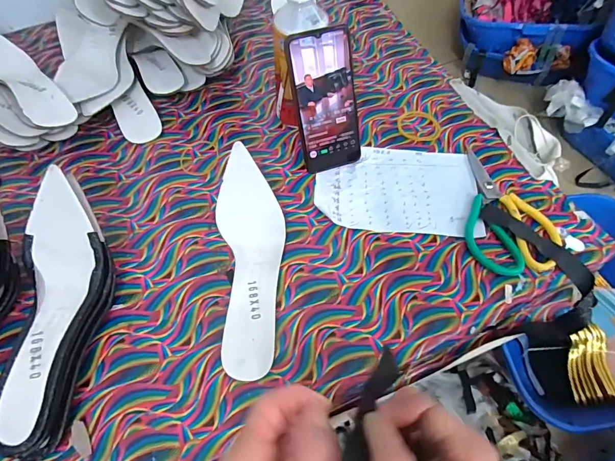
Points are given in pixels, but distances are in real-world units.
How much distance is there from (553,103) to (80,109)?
1473 mm

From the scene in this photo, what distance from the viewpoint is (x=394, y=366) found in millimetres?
393

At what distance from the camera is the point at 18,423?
33.4cm

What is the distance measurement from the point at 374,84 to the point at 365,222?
260 millimetres

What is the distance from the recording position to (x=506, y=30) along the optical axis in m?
1.494

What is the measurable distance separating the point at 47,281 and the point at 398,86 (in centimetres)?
53.5

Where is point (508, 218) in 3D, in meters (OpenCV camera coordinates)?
(0.246, -0.015, 0.474)

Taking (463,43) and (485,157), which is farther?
(463,43)

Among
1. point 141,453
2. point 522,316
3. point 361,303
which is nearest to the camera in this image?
point 141,453

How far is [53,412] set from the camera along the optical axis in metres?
0.344

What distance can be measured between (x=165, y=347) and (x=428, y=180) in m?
0.373

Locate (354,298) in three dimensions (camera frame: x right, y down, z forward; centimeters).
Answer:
(5.2, 7.4, 42.5)

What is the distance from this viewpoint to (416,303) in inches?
16.50

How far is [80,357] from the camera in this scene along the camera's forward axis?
376 millimetres

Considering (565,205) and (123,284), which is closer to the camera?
(123,284)

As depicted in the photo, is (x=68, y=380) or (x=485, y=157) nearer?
(x=68, y=380)

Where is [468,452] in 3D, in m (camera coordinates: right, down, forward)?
(0.094, 0.130, 0.227)

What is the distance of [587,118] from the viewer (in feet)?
4.280

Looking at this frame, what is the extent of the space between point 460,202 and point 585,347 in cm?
73.5

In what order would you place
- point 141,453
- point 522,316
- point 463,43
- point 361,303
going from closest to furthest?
point 141,453 < point 361,303 < point 522,316 < point 463,43

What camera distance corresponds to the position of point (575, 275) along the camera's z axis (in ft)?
1.445

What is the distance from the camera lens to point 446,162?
0.521m

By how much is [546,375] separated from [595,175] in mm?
807
